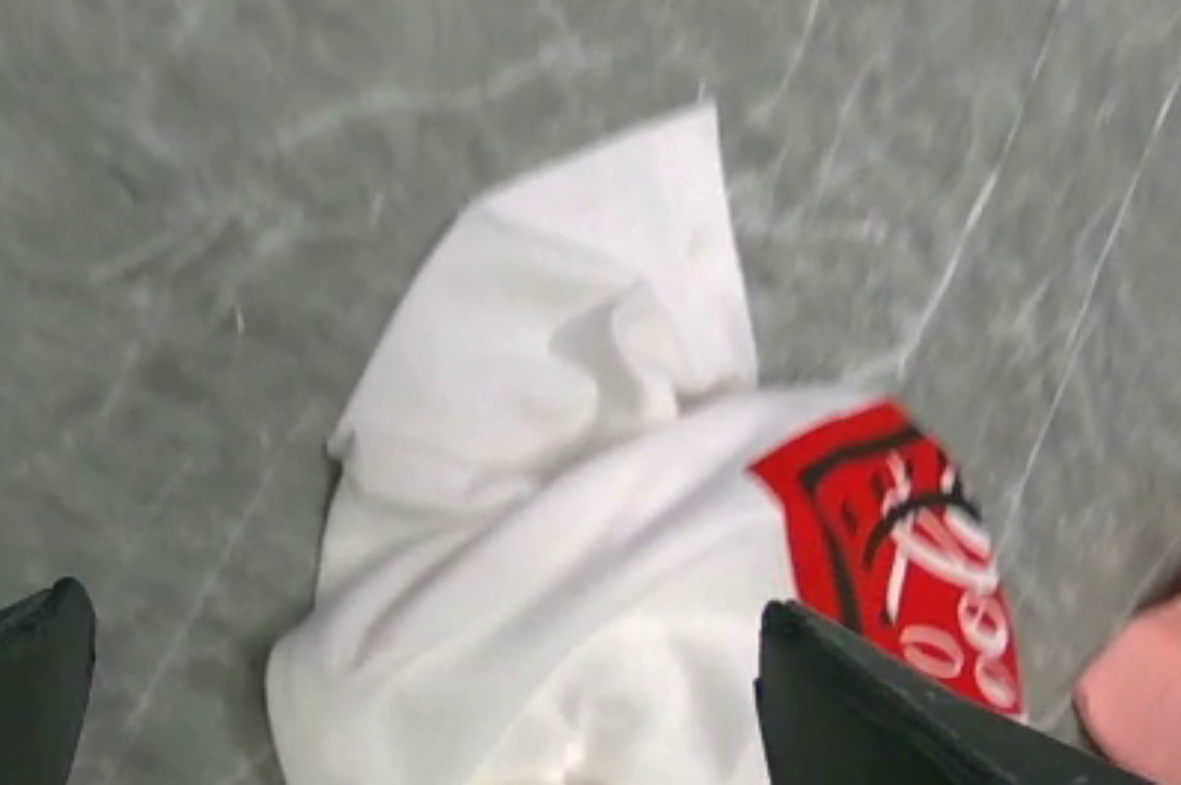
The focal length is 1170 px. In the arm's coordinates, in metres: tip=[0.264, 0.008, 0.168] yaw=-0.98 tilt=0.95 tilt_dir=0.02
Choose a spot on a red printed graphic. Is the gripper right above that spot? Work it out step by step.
Red printed graphic: pixel (890, 548)
Spot straight below the gripper: (44, 485)
Offset right in the image ≈ 0.262 m
Offset up in the image ≈ -0.033 m
Image right, in the arm's axes = (cos(yaw), sin(yaw)) = (cos(-0.98), sin(-0.98)) = (0.557, -0.830)
Image up, in the arm's axes = (-sin(yaw), cos(yaw)) = (0.830, 0.557)
Move = offset right × image right + offset up × image up = 0.262 × (0.557, -0.830) + (-0.033) × (0.830, 0.557) = (0.119, -0.236) m
Target = tip + move = (0.264, 0.008) + (0.119, -0.236) = (0.383, -0.228) m
Length of the move = √(0.119² + (-0.236)²) = 0.264 m
Lined up (within 0.02 m)? 0.264 ≥ 0.02, so no
